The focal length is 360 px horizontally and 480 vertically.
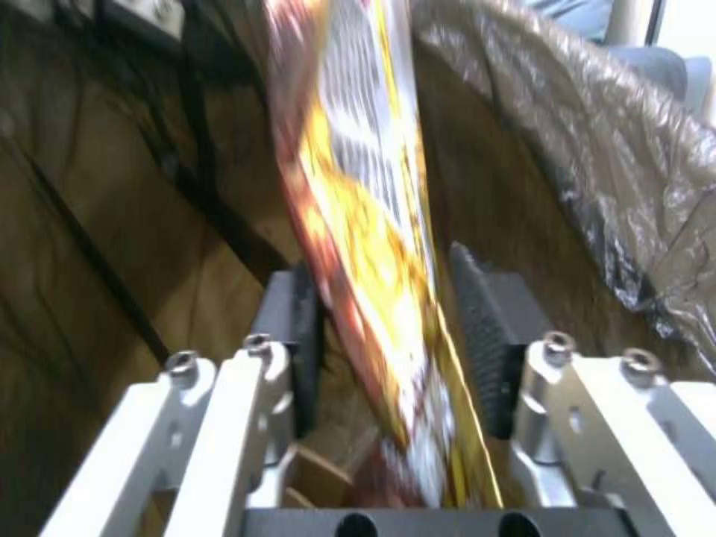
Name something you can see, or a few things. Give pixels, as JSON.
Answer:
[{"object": "liner", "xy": [596, 171]}, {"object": "wrapper", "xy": [365, 223]}]

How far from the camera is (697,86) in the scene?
68.7 centimetres
